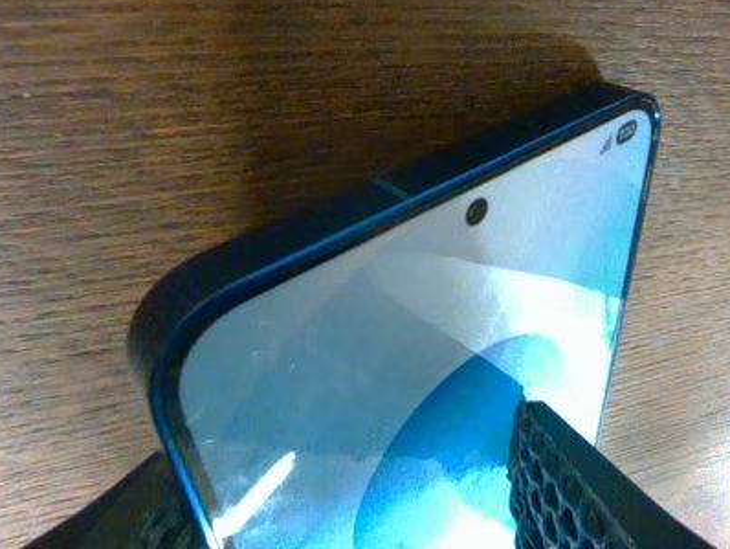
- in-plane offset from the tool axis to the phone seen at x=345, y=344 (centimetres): left by 0.5, up by 2.5
